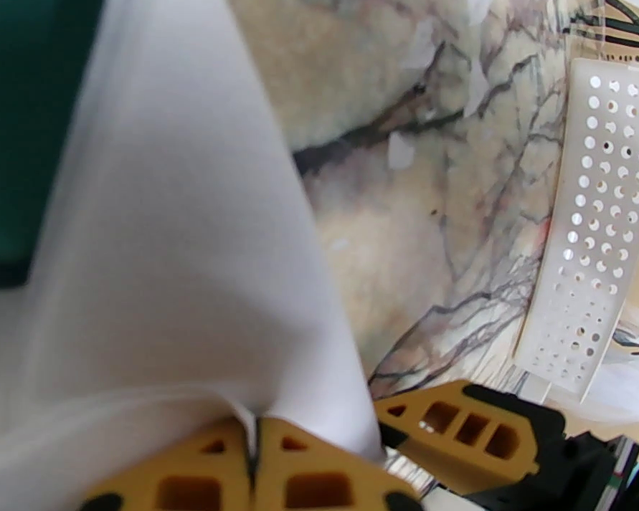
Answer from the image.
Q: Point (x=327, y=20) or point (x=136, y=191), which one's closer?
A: That's point (x=136, y=191).
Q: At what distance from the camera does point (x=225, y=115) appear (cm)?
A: The camera is 6.0 centimeters from point (x=225, y=115).
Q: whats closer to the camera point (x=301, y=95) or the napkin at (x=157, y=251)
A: The nearer one is the napkin at (x=157, y=251).
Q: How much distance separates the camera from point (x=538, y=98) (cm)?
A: Point (x=538, y=98) sits about 23.1 centimeters away.
